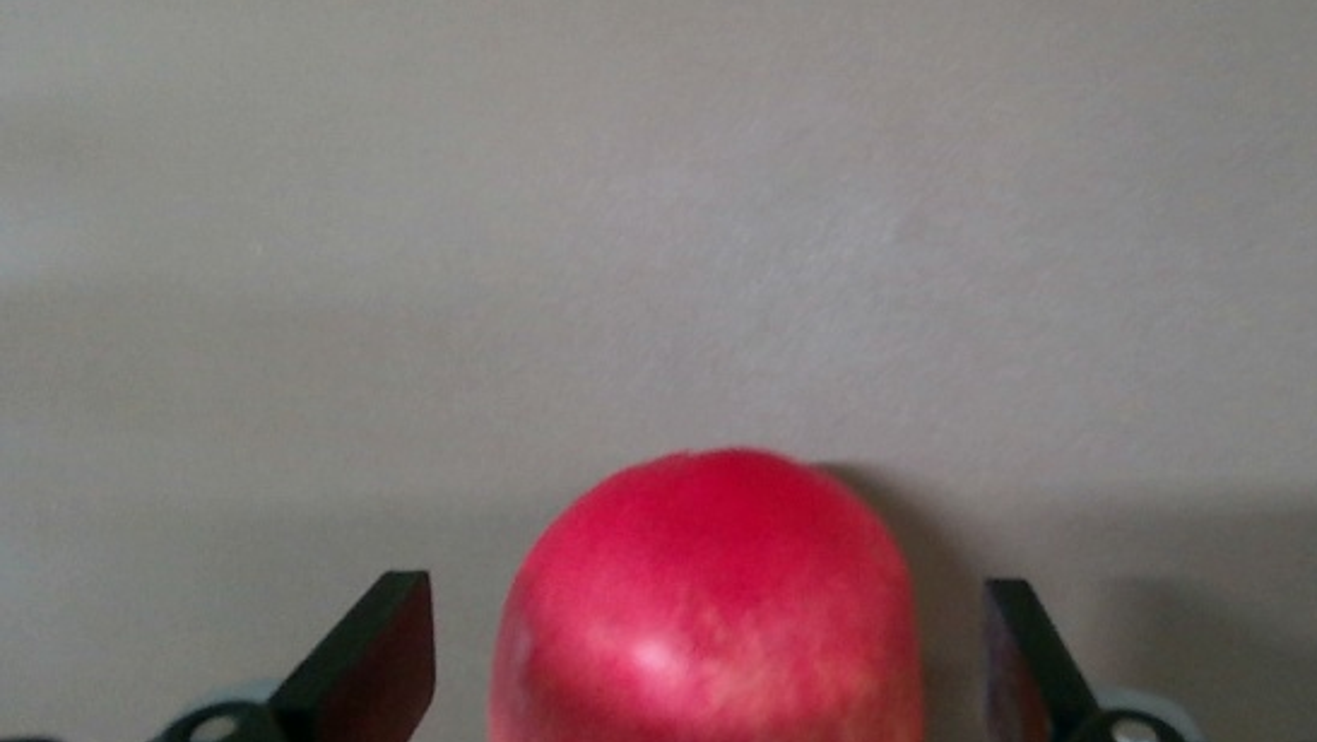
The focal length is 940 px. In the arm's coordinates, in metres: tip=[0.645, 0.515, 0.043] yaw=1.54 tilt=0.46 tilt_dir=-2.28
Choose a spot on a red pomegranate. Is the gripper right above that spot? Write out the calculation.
Red pomegranate: at (709, 654)
Where the gripper would land: (715, 598)
Error right in the picture ≈ 0.011 m
Error up in the picture ≈ -0.003 m
Picture right, in the arm's axes = (cos(yaw), sin(yaw)) = (cos(1.54), sin(1.54)) = (0.031, 1.000)
Picture up, in the arm's axes = (-sin(yaw), cos(yaw)) = (-1.000, 0.031)
Move = error right × picture right + error up × picture up = 0.011 × (0.031, 1.000) + (-0.003) × (-1.000, 0.031) = (0.003, 0.011) m
Target = tip + move = (0.645, 0.515) + (0.003, 0.011) = (0.648, 0.526) m
Length of the move = √(0.003² + 0.011²) = 0.011 m
Lined up (within 0.02 m)? 0.011 < 0.02, so yes
